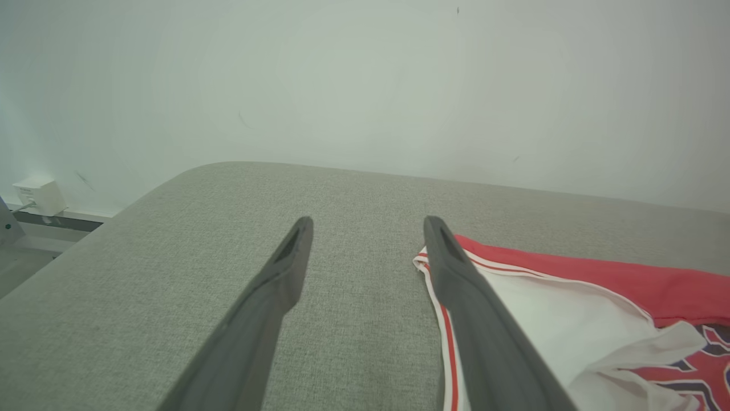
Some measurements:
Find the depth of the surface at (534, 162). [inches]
23.0 inches from the camera.
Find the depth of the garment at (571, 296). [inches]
8.6 inches from the camera.
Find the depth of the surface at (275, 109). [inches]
22.3 inches from the camera.
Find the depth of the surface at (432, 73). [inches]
20.3 inches from the camera.
